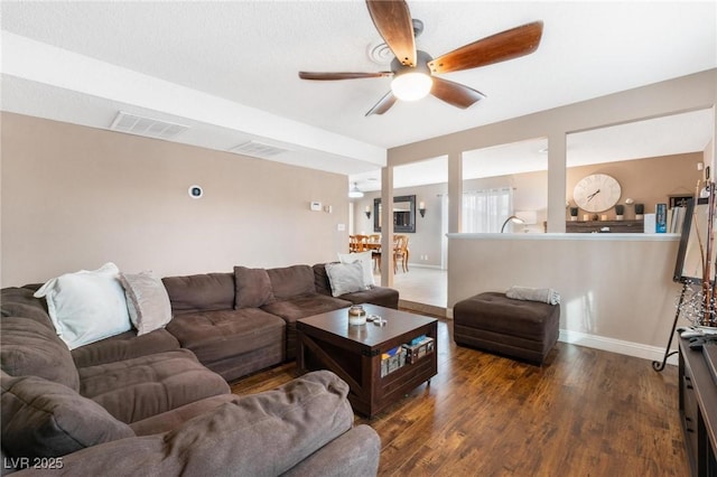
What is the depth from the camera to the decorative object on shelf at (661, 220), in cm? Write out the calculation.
Edges: (661, 203), (661, 233)
True span across the view ≈ 29.4 cm
Span in the image = 233 - 203 = 30 px
Focal length ≈ 310 px
Distance = focal length · true span / span in the image = 310 · 29.4 / 30 = 303.8 cm
